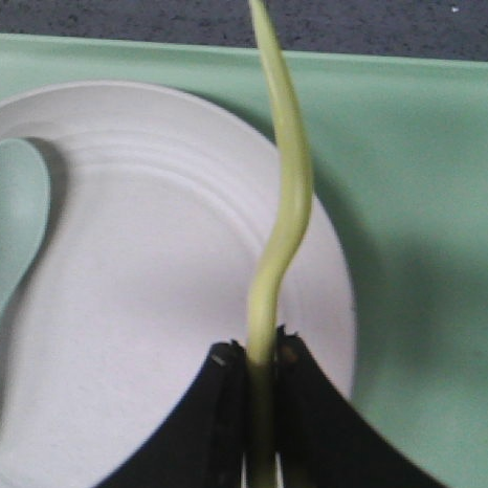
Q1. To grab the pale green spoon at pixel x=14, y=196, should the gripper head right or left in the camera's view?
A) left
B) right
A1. A

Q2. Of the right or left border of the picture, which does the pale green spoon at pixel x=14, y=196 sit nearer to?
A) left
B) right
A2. A

